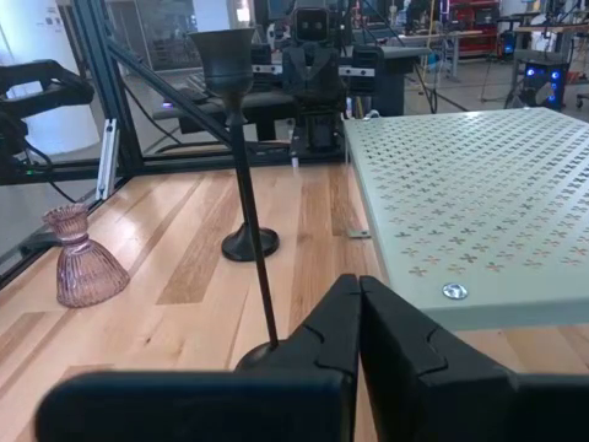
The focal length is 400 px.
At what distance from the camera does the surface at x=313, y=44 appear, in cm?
It's 50.5 centimeters away.
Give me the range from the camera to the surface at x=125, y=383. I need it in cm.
I'd say 3.6 centimeters.
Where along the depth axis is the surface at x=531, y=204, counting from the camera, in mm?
The depth is 204 millimeters.
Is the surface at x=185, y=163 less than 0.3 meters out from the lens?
Nope.
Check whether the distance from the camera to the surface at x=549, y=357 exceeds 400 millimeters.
Nope.
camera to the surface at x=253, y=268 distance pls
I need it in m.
Looks like 0.435 meters.
